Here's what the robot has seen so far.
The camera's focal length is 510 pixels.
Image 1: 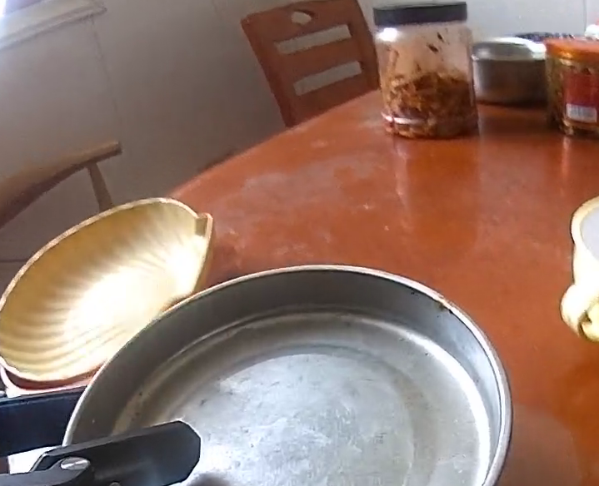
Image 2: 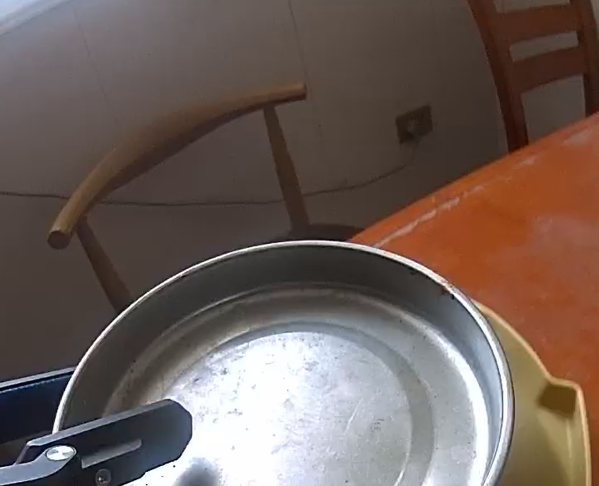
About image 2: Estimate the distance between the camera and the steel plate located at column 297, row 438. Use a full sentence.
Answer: The camera is separated from the steel plate located at column 297, row 438 by 5.8 inches.
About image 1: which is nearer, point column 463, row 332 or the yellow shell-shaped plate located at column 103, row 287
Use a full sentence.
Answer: Of point column 463, row 332 and the yellow shell-shaped plate located at column 103, row 287, the camera is closer to point column 463, row 332.
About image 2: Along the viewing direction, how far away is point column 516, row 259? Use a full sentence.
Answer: Point column 516, row 259 has a depth from the camera of 10.7 inches.
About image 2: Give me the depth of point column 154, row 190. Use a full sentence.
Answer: The range from the camera to point column 154, row 190 is 35.7 inches.
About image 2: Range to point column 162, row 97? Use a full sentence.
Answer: From where the picture was taken, point column 162, row 97 is about 34.5 inches away.
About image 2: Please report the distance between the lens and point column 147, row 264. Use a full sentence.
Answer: Point column 147, row 264 appears at a camera distance of 37.0 inches.
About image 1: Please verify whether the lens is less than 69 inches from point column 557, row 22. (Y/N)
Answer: Y
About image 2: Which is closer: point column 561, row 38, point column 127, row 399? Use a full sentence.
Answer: Weighing point column 561, row 38 against point column 127, row 399 for camera distance, the nearer is point column 127, row 399.
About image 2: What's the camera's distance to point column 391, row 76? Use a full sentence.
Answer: Looking through the camera, point column 391, row 76 is about 45.4 inches away.
